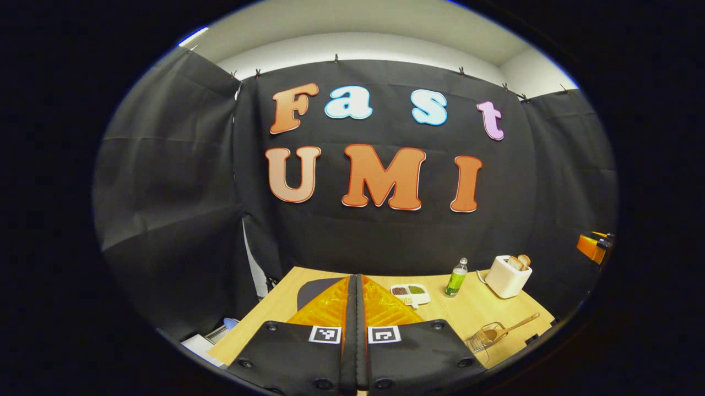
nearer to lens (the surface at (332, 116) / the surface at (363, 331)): the surface at (363, 331)
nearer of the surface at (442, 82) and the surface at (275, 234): the surface at (442, 82)
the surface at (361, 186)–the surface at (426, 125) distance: 44.1 cm
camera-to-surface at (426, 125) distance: 67.6 cm
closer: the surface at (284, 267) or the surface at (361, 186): the surface at (361, 186)
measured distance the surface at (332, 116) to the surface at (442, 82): 63.2 cm
